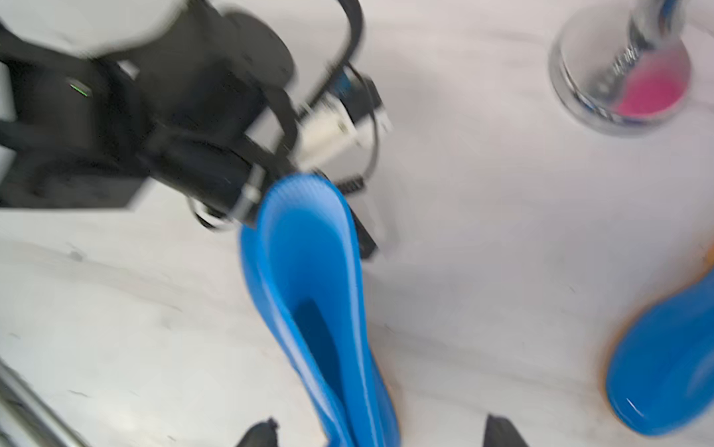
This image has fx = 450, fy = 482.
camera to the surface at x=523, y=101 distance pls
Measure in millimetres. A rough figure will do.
486
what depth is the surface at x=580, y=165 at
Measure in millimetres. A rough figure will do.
462
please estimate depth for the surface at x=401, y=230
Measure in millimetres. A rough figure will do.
450
